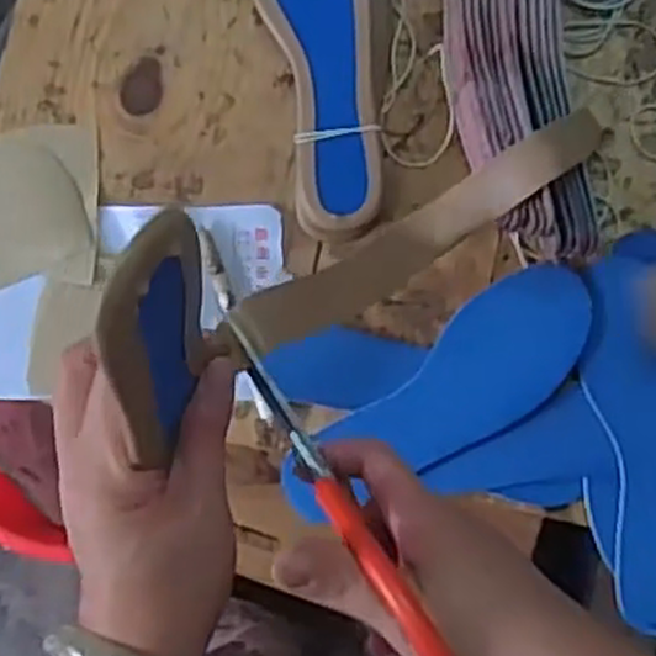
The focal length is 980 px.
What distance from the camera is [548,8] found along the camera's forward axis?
1.871 feet

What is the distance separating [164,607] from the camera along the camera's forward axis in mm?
381

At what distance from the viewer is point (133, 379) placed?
1.064 feet

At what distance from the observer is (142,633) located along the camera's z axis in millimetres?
382

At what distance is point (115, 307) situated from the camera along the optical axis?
0.934ft

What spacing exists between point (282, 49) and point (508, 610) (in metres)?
0.404

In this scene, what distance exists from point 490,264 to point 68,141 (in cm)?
29.7

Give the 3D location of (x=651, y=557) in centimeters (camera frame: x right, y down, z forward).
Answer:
(19.7, 13.8, 61.6)

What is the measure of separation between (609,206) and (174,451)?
366 mm

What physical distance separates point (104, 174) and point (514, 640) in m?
0.424

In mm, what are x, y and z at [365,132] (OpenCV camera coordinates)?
(24, -127, 621)

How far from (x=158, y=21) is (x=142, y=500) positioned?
1.293ft

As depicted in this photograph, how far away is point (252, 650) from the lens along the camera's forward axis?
3.154 feet

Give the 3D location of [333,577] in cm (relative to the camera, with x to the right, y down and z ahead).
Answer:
(0.2, 9.1, 37.2)

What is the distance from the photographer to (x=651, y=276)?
623 millimetres

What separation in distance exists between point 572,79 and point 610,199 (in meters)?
0.084

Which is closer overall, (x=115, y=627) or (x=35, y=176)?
(x=115, y=627)

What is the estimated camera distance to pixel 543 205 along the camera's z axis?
55.2cm

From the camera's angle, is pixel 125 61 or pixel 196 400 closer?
pixel 196 400

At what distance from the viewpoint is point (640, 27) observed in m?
0.633

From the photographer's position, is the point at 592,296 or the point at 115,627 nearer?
the point at 115,627
